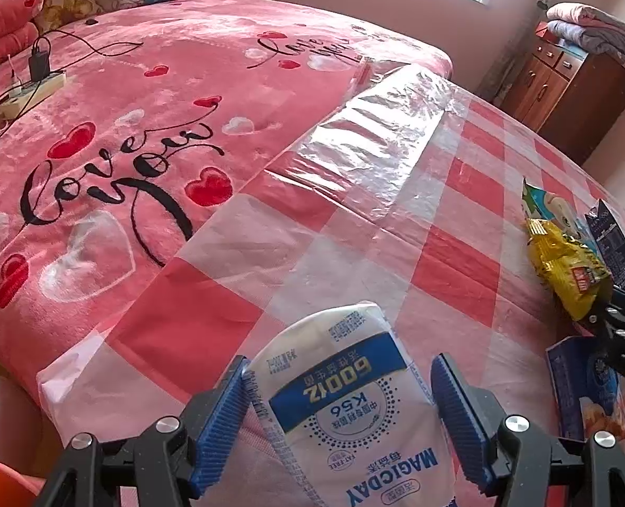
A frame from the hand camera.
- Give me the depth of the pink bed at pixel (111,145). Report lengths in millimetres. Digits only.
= 355
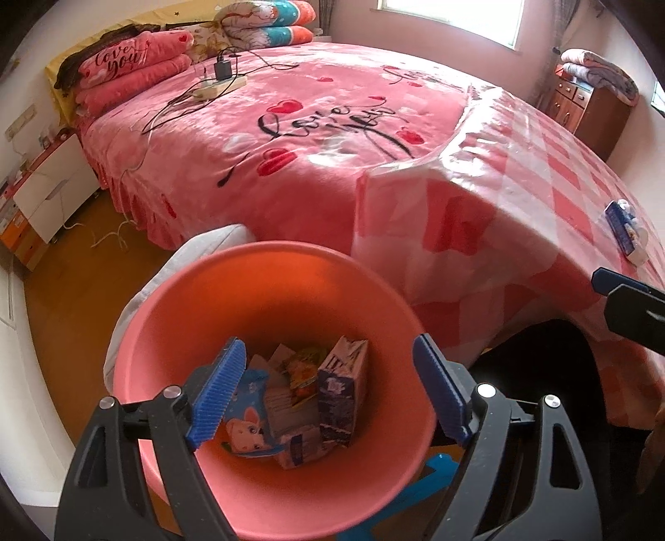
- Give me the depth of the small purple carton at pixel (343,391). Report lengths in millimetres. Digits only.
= 196
